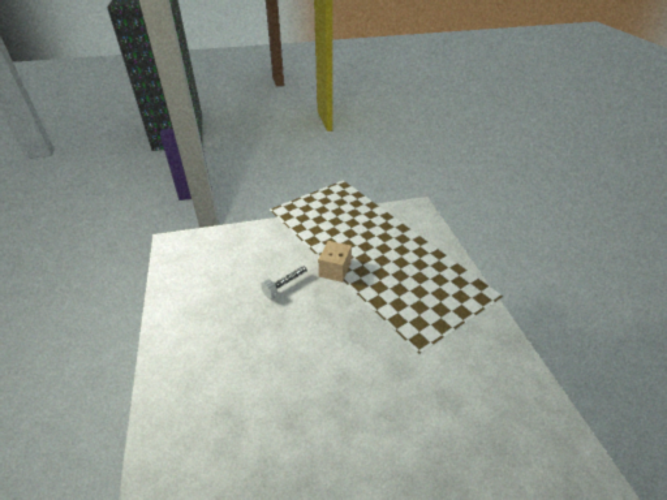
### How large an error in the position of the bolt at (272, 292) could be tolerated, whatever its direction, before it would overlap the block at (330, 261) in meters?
0.023

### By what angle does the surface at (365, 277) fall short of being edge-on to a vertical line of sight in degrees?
90

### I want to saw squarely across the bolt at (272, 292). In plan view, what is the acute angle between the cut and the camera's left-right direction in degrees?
49

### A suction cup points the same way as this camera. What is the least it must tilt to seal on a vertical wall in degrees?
41

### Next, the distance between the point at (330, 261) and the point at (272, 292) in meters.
0.131

